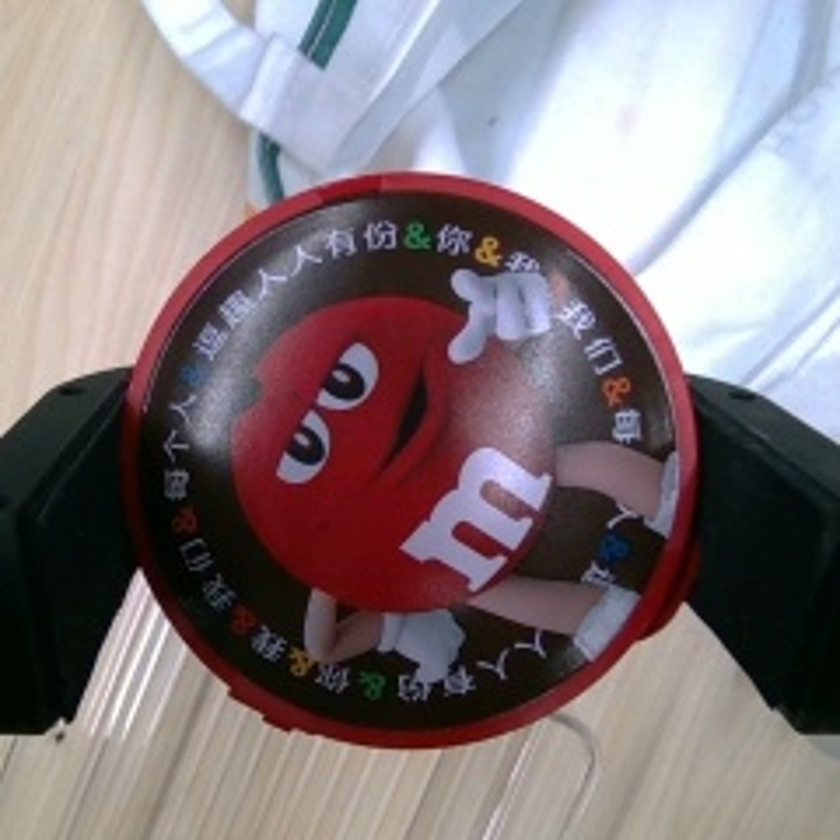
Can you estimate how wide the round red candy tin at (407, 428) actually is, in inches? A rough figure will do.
2 in
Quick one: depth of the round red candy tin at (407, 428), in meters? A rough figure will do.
0.08 m
